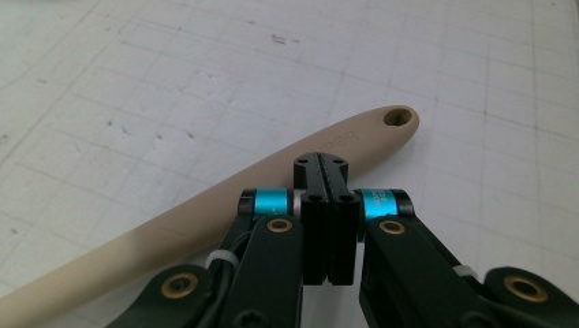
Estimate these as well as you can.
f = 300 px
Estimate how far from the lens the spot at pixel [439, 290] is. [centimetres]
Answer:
about 4.9 cm
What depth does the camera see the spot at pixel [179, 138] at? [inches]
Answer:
about 5.1 in
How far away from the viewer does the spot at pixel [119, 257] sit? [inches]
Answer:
about 3.2 in
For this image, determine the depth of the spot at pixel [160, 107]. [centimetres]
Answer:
about 13.8 cm
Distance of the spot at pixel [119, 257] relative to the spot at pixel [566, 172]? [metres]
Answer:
about 0.173 m
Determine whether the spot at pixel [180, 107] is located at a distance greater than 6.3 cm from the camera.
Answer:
yep
